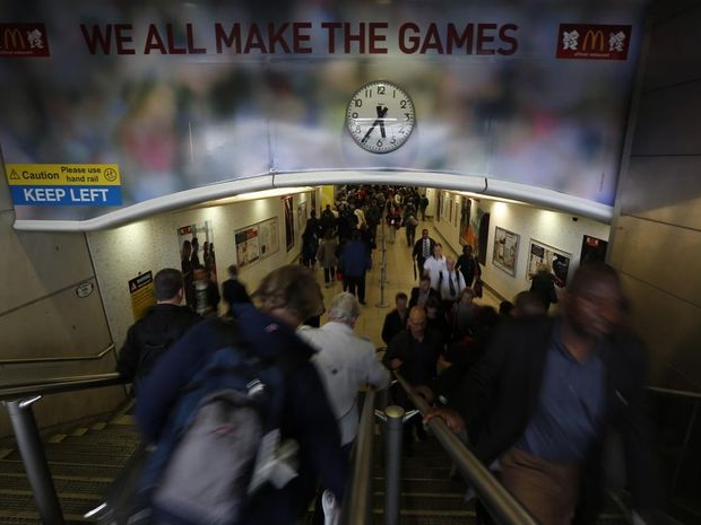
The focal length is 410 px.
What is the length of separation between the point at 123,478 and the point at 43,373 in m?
2.92

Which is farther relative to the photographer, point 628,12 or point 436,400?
point 628,12

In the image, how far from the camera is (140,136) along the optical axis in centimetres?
437

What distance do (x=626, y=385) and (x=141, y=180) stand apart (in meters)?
4.66

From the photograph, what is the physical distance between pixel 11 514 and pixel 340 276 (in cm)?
743

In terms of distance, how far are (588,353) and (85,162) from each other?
501 cm

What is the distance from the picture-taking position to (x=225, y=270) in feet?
27.6

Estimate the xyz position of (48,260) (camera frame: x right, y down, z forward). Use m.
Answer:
(-3.44, -0.03, 4.50)

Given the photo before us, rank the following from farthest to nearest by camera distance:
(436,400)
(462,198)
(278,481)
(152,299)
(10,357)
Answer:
(462,198) > (152,299) > (10,357) > (436,400) > (278,481)

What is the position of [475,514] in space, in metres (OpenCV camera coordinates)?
(0.83, 1.68, 2.72)

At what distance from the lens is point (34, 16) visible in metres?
4.11

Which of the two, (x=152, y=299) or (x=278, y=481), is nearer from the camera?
(x=278, y=481)

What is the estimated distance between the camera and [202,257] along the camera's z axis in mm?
7667

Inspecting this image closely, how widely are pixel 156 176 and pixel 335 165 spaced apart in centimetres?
200

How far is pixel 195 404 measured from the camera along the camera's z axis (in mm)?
1153

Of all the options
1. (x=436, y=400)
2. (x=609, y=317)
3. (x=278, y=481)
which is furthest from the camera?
(x=436, y=400)

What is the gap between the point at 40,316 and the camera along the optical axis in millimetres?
4352

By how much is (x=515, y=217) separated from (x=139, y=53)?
7340 mm

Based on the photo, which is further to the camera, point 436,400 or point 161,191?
point 161,191

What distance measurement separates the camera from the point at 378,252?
14119 millimetres

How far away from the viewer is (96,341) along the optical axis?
16.9 ft

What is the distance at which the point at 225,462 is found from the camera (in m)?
1.04

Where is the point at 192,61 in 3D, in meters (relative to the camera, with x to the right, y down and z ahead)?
(-1.67, -2.12, 4.23)
